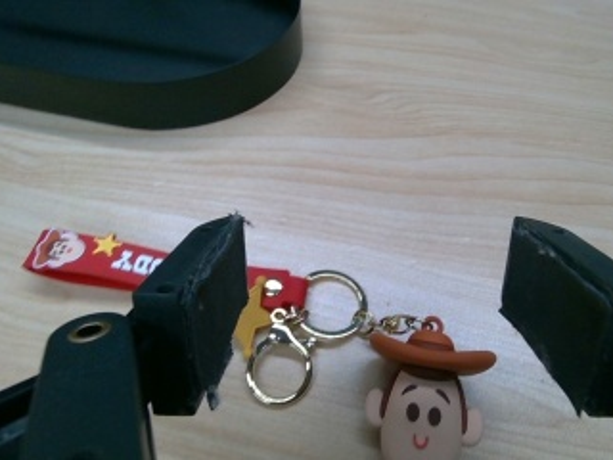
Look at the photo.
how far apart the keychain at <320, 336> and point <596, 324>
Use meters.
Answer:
0.103
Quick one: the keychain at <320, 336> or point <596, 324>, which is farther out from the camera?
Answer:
keychain at <320, 336>
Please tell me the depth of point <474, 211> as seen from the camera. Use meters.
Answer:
0.190
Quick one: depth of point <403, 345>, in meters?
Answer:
0.123
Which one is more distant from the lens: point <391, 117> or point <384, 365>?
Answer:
point <391, 117>
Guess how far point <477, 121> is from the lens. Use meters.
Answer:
0.225
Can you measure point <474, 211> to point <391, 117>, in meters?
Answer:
0.073
